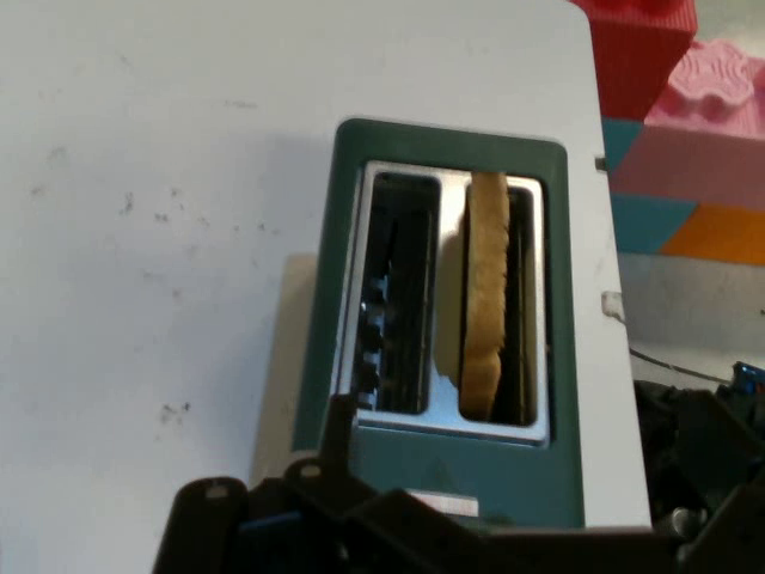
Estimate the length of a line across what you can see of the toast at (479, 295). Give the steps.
Actual size: about 1.6 cm
Opposite edges: (465, 295), (505, 297)
Size in pixels = sqrt((505 - 465)^2 + (297 - 295)^2) = 40 px
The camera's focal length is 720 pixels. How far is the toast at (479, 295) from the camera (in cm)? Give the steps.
Distance = focal length * actual size / size in pixels = 720 * 1.6 / 40 = 28.8 cm
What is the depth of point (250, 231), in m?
0.530
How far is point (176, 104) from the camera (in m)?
0.581
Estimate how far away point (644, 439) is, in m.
0.900
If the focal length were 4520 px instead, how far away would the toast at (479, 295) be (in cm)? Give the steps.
Distance = focal length * actual size / size in pixels = 4520 * 1.6 / 40 = 180.8 cm
